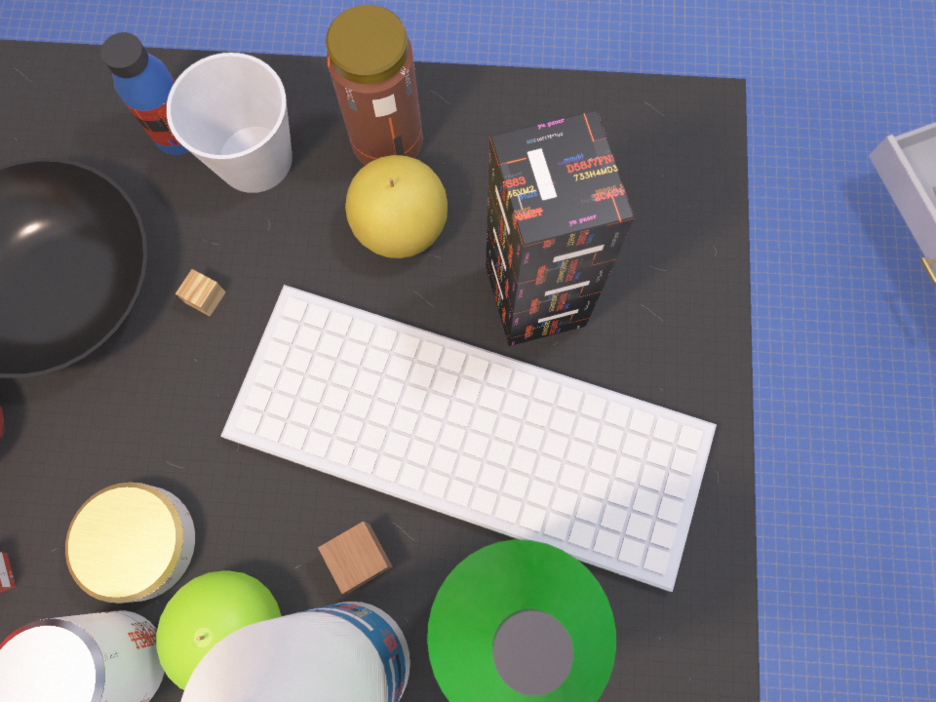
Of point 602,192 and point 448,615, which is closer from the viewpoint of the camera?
point 448,615

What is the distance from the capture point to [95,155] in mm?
706

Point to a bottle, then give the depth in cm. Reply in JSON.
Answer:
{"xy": [522, 631], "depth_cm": 30.8}

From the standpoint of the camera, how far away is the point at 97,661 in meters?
0.498

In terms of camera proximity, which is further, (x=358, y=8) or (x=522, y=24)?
(x=522, y=24)

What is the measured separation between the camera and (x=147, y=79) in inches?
24.23

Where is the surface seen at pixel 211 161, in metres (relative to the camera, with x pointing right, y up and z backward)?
(-0.194, 0.144, -0.620)

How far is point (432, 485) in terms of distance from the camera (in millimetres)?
614

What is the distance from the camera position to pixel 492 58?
5.922ft

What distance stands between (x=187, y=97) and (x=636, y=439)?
437 mm

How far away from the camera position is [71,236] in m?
0.682

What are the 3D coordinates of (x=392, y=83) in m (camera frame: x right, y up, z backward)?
(-0.053, 0.189, -0.579)

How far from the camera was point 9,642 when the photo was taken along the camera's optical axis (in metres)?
0.500

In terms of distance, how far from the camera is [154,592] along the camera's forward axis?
1.927 feet

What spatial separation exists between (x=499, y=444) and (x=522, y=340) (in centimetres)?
8.7

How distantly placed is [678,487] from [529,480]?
0.110 m

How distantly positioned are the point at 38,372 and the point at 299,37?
141.2 cm

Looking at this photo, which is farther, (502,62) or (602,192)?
(502,62)

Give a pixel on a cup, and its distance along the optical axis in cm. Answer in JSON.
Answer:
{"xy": [233, 120], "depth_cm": 69.4}
